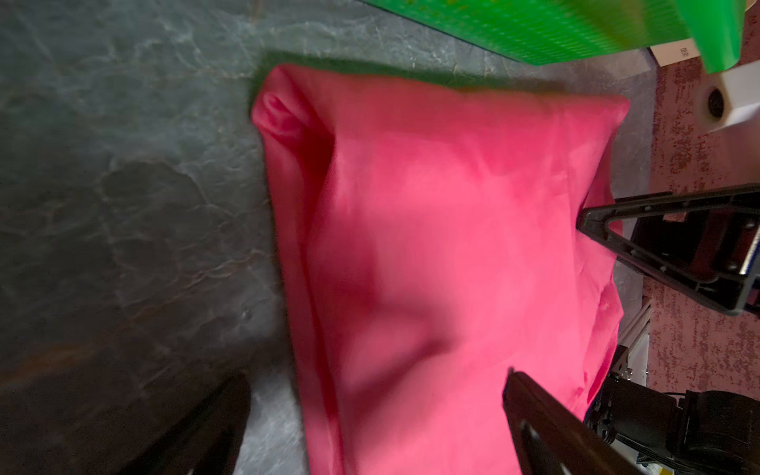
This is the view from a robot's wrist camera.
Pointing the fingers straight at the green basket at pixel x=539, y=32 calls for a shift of 8.2 cm right and 11.3 cm up.
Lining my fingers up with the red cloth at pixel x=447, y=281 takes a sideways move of 2.9 cm right.
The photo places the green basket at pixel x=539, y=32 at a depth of 13.5 cm.
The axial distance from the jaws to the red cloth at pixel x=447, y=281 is 2.7 cm.
